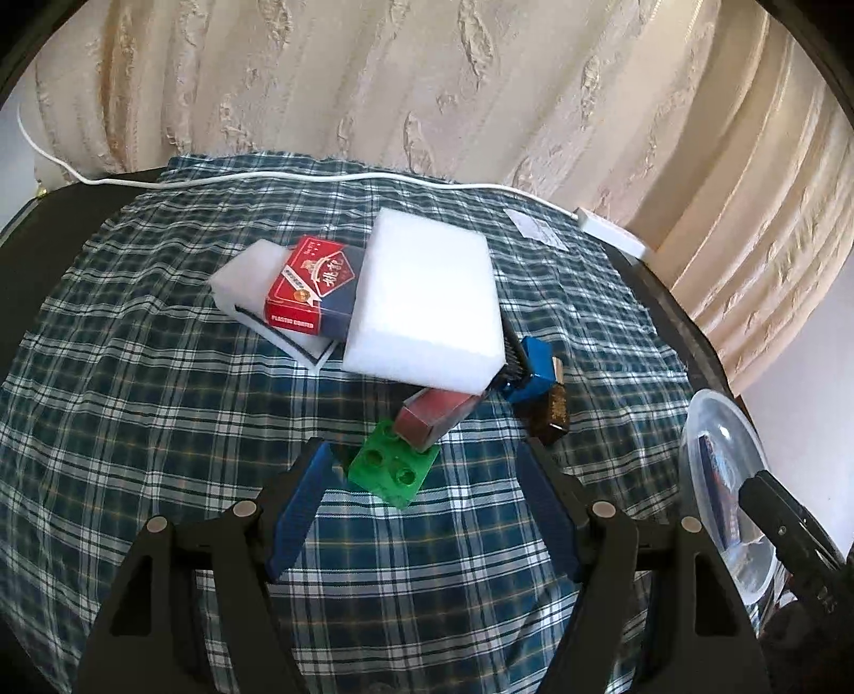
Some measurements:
Query: xyz of the small brown bottle relative to the camera, in inches, axes x right, y down, z forward.
Result: (3.0, 1.5, 7.1)
